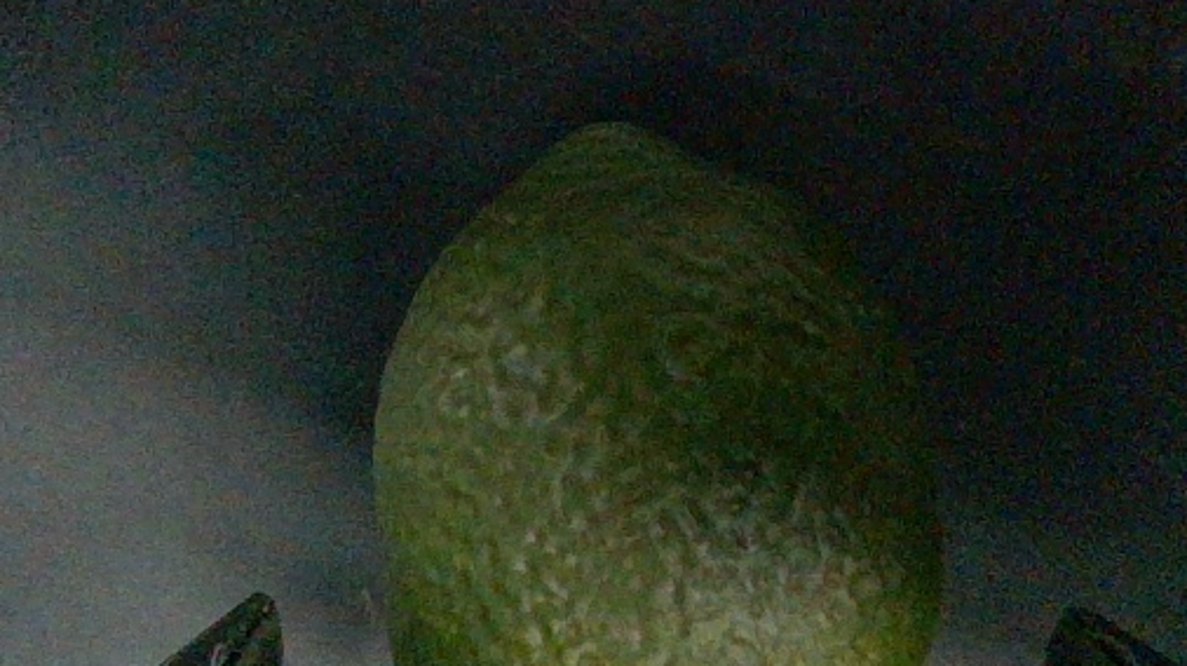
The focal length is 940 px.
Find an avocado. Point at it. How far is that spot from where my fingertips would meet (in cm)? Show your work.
Where the fingertips would meet: at (660, 636), depth ≈ 10.0 cm
Avocado: at (658, 531), depth ≈ 7.8 cm
Forward = object depth − fingertip depth = 7.8 − 10.0 = -2.2 cm
Right of the fingertips ≈ -0.2 cm
Down from the fingertips ≈ -1.4 cm
Straight-line distance = √(forward² + right² + down²) = √((-2.2)² + (-0.2)² + (-1.4)²) = 2.6 cm
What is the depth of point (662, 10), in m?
0.132
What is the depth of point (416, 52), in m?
0.128
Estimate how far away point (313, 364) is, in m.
0.127
